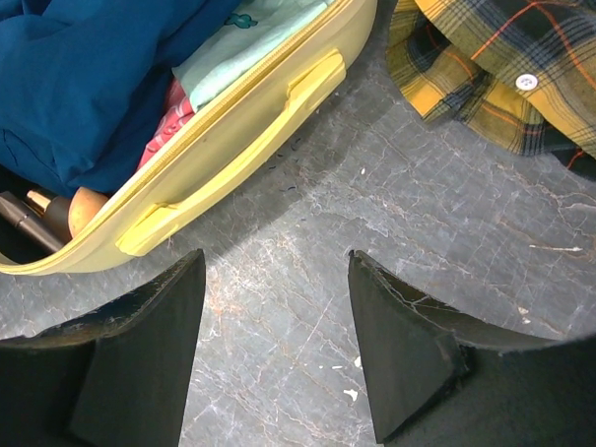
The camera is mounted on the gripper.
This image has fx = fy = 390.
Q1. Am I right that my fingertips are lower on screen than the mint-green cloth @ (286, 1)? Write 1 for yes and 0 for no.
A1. 1

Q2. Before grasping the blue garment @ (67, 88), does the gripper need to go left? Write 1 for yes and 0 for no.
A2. 1

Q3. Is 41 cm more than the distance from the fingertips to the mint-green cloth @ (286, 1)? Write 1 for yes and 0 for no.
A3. 1

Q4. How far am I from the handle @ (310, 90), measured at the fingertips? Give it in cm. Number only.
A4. 16.5

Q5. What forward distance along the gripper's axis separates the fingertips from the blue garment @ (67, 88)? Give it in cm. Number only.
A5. 12.6

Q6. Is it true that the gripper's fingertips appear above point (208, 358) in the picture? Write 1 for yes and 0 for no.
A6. 1

